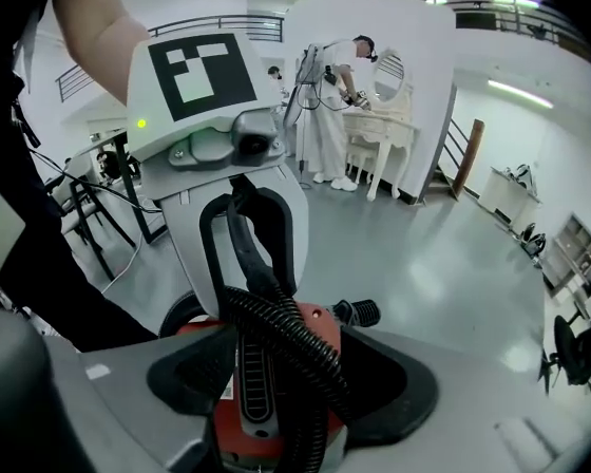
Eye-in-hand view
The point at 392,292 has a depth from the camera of 724 millimetres.
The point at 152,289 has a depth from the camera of 663 millimetres.
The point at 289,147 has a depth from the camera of 2792 millimetres.
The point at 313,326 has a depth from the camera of 186 millimetres.
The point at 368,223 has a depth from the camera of 1203 millimetres.
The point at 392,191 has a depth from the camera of 1612 millimetres.
